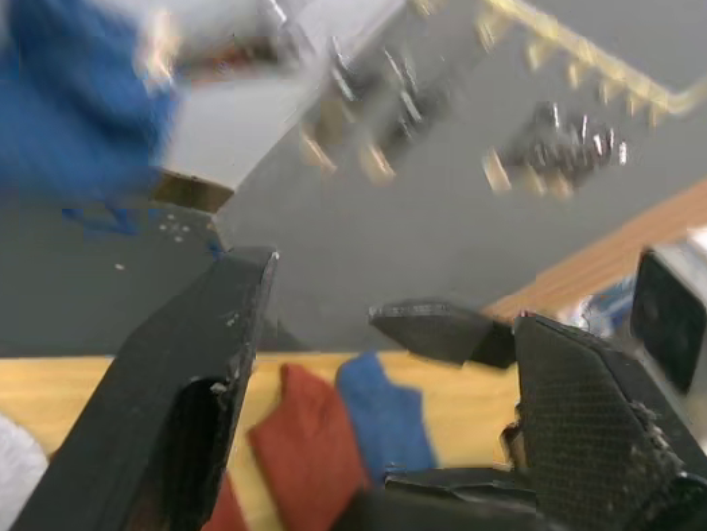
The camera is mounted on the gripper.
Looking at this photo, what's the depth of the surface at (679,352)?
14.8 cm
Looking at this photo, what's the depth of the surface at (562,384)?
8.2 cm
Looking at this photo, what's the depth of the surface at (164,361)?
6.2 cm
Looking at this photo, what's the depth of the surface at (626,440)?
6.7 cm
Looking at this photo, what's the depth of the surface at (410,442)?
38.8 cm
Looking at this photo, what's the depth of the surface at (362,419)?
37.1 cm
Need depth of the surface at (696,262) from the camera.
14.2 cm
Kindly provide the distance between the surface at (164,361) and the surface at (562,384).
5.9 cm
